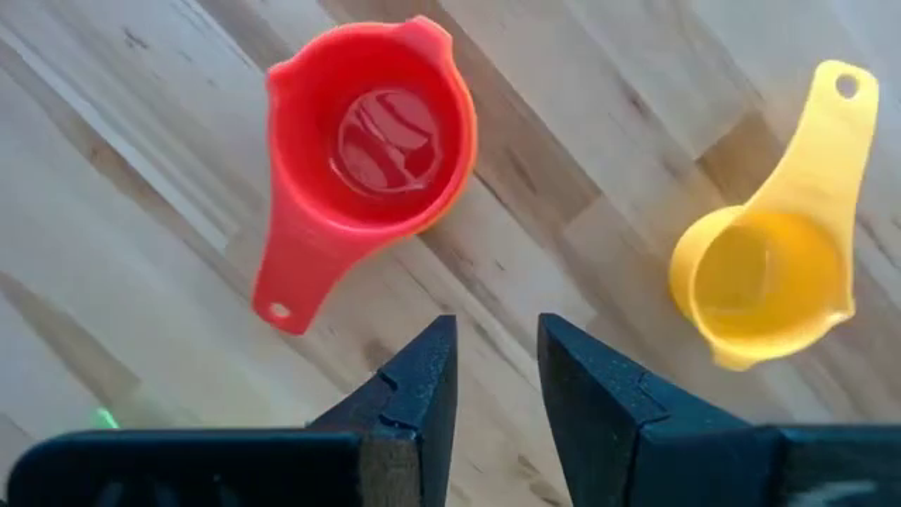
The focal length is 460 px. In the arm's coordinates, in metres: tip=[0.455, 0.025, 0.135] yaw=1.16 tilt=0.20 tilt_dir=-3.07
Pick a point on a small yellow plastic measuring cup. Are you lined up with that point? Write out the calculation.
Small yellow plastic measuring cup: pixel (762, 265)
Where the gripper would land: (503, 242)
Error right in the image ~ 0.136 m
Error up in the image ~ -0.009 m
Image right, in the arm's axes = (cos(yaw), sin(yaw)) = (cos(1.16), sin(1.16)) = (0.399, 0.917)
Image up, in the arm's axes = (-sin(yaw), cos(yaw)) = (-0.917, 0.399)
Move = error right * image right + error up * image up = 0.136 * (0.399, 0.917) + (-0.009) * (-0.917, 0.399) = (0.063, 0.121) m
Goal = tip + move = (0.455, 0.025) + (0.063, 0.121) = (0.518, 0.146) m
Length of the move = sqrt(0.063**2 + 0.121**2) = 0.136 m
Lined up (within 0.02 m)? 0.136 >= 0.02, so no
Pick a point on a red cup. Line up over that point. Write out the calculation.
Red cup: pixel (370, 100)
Where the gripper would land: (503, 242)
Error right in the image ~ -0.066 m
Error up in the image ~ 0.071 m
Image right, in the arm's axes = (cos(yaw), sin(yaw)) = (cos(1.16), sin(1.16)) = (0.399, 0.917)
Image up, in the arm's axes = (-sin(yaw), cos(yaw)) = (-0.917, 0.399)
Move = error right * image right + error up * image up = -0.066 * (0.399, 0.917) + 0.071 * (-0.917, 0.399) = (-0.091, -0.032) m
Goal = tip + move = (0.455, 0.025) + (-0.091, -0.032) = (0.364, -0.007) m
Length of the move = sqrt((-0.091)**2 + (-0.032)**2) = 0.096 m
Already lined up (within 0.02 m)? 0.096 >= 0.02, so no
